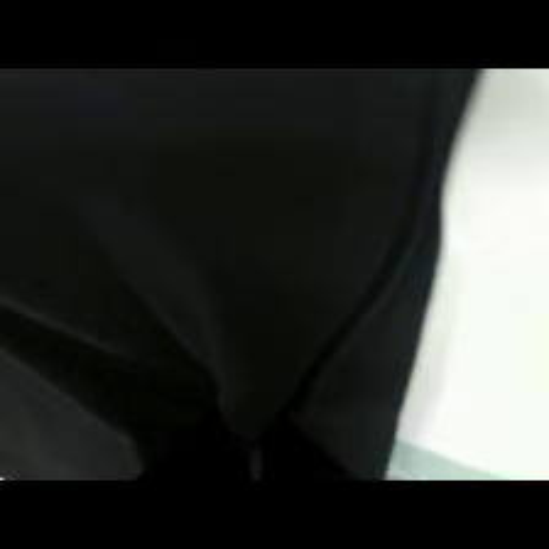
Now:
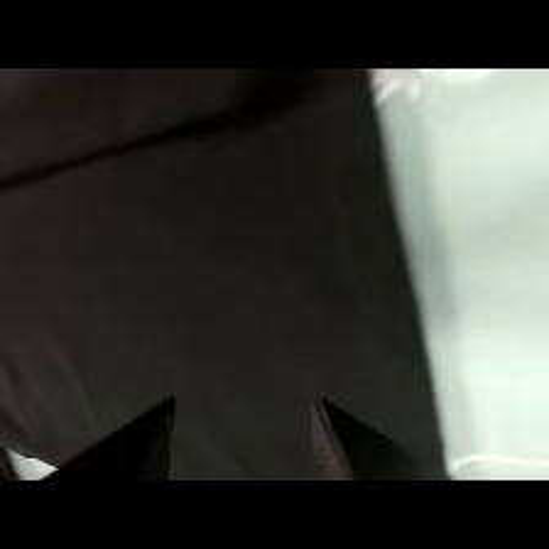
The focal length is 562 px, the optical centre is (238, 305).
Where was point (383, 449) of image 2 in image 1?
on the gripper
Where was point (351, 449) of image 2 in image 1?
on the gripper
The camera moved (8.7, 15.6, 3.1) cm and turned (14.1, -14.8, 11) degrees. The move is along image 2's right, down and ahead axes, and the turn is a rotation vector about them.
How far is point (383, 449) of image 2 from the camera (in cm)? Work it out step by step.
Match in image 1: it moves with the camera, so can't triangulate
Depth ≈ 14.8 cm
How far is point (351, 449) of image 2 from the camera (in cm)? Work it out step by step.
Match in image 1: it moves with the camera, so can't triangulate
Depth ≈ 15.0 cm
